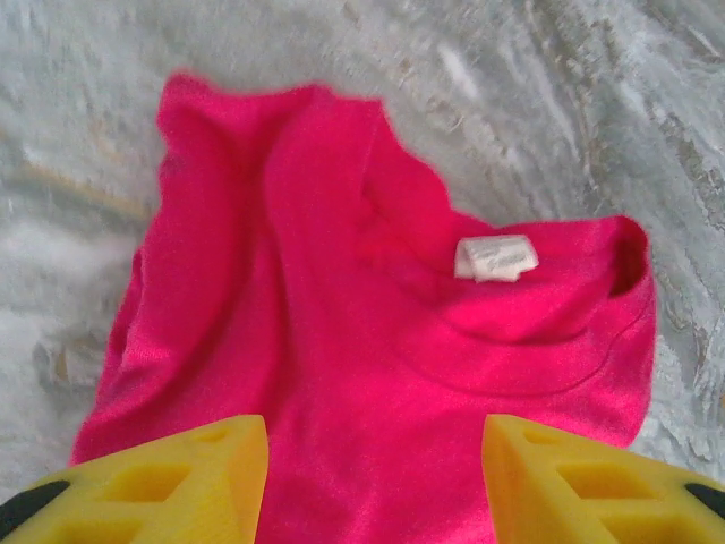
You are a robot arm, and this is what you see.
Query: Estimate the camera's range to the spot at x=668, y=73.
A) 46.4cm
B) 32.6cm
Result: B
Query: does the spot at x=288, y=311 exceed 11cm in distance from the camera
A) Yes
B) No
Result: A
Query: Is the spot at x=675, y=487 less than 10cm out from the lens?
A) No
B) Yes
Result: B
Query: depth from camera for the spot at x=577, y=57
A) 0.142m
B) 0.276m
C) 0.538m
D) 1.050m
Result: B
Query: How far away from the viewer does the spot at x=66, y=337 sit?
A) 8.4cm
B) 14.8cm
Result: B
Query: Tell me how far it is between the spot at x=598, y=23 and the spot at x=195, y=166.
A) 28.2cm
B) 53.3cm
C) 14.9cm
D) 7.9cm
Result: A
